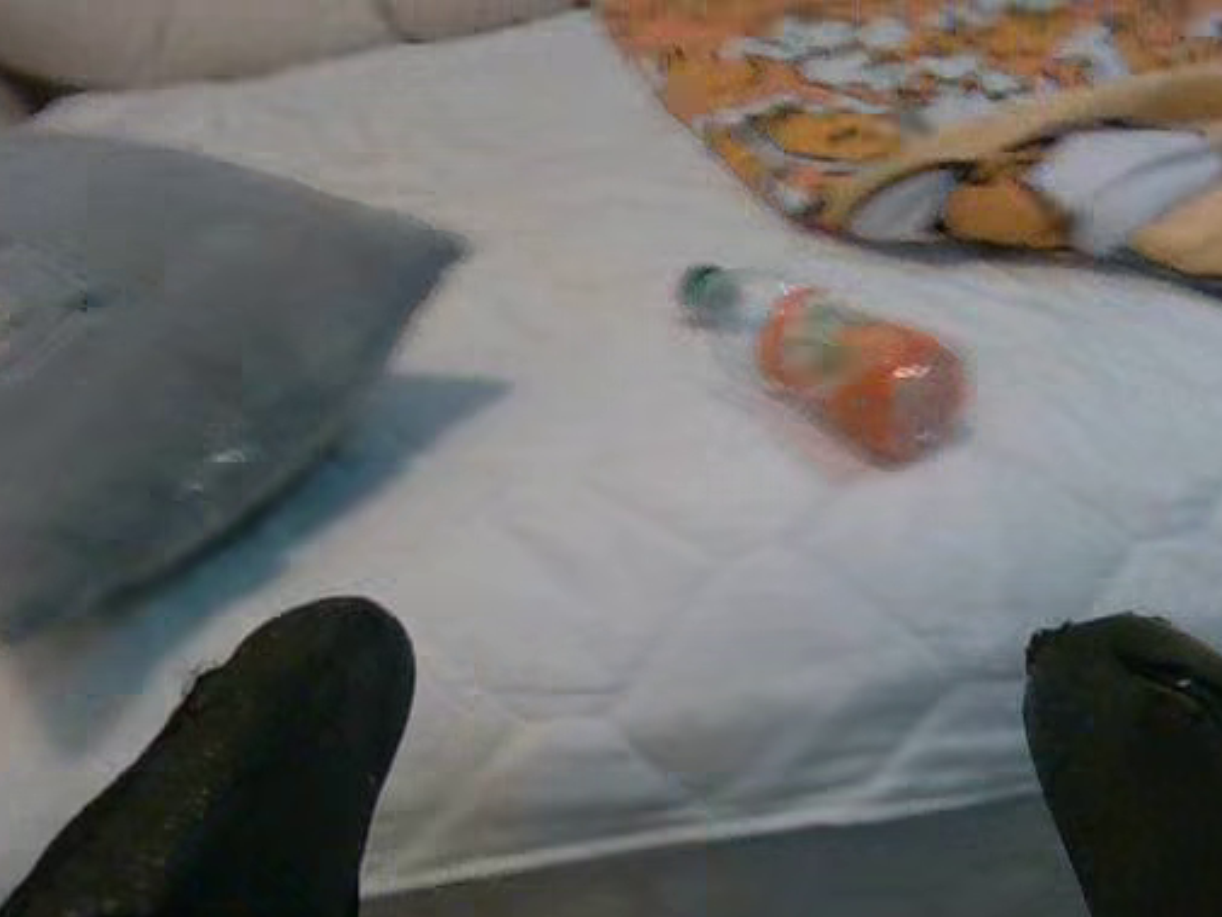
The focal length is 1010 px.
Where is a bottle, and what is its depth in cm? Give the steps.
Location: (836, 368)
Endpoints: (797, 410), (839, 302)
Apparent size = √((839 − 797)² + (410 − 302)²) = 116 px
Real size ≈ 5.7 cm
Distance from the camera = focal length × real size ÷ apparent size = 1010 × 5.7 ÷ 116 = 49.6 cm
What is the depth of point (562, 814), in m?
0.425
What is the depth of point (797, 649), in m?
0.435
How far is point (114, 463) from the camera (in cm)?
39.3
